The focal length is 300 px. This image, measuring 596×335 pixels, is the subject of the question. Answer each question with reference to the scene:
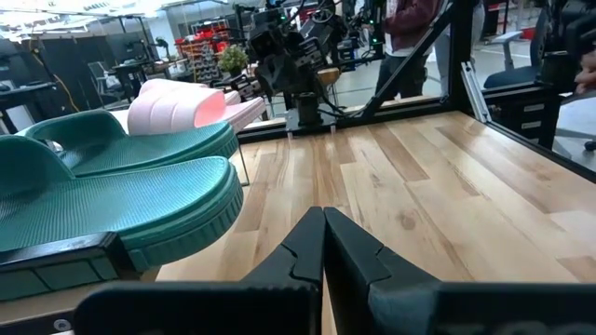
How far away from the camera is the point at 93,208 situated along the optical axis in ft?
0.510

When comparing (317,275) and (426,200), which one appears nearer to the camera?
(317,275)

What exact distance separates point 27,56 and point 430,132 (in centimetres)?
499.7

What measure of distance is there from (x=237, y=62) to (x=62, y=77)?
349.1 cm

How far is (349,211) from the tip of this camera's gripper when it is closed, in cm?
32.0

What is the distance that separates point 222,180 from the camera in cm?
15.4

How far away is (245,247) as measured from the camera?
15.25 inches

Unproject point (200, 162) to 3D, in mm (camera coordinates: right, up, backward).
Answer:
(-62, 5, -189)

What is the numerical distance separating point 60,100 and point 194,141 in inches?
191.23

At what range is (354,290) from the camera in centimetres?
6.8

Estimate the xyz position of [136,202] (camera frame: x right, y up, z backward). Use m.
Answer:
(-0.084, -0.016, -0.153)

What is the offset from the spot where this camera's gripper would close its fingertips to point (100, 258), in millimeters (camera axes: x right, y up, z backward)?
(-94, -18, -15)

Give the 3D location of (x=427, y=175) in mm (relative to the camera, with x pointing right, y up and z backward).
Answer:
(201, -8, -474)

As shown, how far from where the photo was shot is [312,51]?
1.779 feet

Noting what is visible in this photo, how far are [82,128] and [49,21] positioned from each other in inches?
215.93

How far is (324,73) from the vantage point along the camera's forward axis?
69.8cm

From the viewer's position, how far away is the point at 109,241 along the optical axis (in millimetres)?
124

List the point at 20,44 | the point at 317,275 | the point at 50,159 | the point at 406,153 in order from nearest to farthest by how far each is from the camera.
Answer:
the point at 317,275 → the point at 50,159 → the point at 406,153 → the point at 20,44

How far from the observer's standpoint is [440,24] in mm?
643

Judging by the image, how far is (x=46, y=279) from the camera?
131 mm

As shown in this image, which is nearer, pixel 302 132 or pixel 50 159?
pixel 50 159

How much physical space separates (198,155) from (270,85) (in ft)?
1.243

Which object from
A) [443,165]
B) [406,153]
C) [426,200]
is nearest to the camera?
[426,200]

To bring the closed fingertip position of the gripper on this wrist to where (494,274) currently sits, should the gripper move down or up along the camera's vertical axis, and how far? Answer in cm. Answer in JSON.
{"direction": "down", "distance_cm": 8.0}

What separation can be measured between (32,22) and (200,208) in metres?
5.604

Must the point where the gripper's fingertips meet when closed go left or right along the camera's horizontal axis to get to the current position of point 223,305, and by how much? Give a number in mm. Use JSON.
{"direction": "left", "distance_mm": 19}

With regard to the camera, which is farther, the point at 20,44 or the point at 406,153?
the point at 20,44
